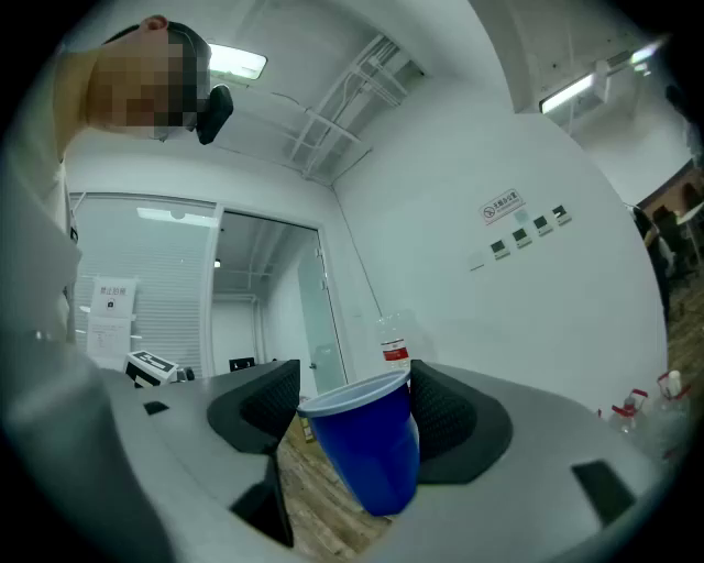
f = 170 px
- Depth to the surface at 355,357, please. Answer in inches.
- About 49.6 in.
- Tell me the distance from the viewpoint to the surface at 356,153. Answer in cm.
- Estimated at 164.2 cm.
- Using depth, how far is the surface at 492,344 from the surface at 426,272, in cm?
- My estimate is 59.6 cm.
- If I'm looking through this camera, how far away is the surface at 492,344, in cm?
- Roughly 71.6 cm.
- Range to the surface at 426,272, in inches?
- Its depth is about 41.5 in.
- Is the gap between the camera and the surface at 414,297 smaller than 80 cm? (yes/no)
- No
